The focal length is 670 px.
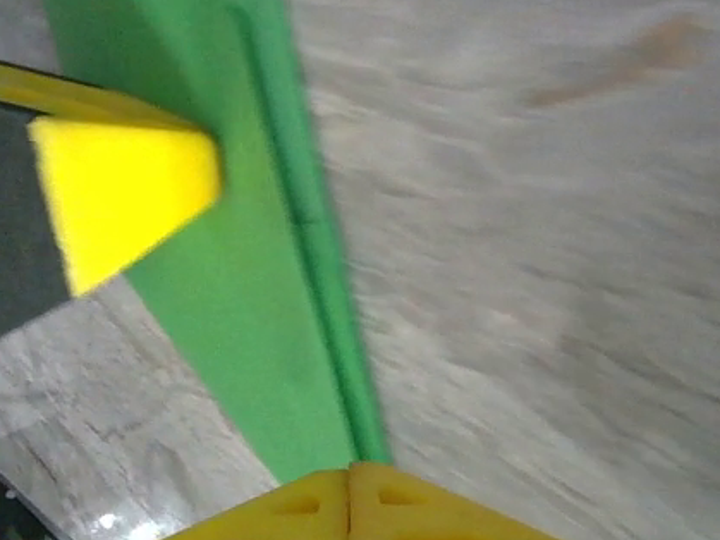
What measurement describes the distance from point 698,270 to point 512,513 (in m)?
0.056

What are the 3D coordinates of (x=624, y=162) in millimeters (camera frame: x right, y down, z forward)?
(35, -14, 89)

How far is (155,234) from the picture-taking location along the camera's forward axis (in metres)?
0.136

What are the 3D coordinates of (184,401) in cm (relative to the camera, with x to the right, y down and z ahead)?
(-5.0, 3.7, 19.1)

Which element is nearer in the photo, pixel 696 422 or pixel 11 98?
pixel 696 422

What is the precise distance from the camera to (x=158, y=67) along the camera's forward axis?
153mm

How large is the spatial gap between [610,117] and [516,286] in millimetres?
30

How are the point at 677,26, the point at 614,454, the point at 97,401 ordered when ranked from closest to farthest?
the point at 677,26
the point at 614,454
the point at 97,401

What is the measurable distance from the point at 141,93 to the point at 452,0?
0.092 metres

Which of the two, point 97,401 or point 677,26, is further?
point 97,401

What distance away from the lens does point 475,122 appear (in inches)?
4.03

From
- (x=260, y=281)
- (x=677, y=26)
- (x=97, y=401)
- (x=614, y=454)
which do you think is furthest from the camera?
(x=97, y=401)

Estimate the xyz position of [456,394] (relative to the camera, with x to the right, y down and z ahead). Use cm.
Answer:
(1.7, 2.2, 12.1)

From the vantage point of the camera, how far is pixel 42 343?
25.7cm

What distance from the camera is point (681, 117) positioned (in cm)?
8.3

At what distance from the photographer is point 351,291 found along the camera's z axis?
5.17 inches

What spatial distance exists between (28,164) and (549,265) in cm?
9.2

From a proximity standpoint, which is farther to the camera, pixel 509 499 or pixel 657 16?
pixel 509 499

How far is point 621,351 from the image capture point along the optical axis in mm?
97

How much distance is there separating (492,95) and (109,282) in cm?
14.5

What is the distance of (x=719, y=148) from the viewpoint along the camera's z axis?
0.081 m

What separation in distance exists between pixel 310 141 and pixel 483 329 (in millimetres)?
48

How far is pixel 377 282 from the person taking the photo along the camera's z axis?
4.96 inches
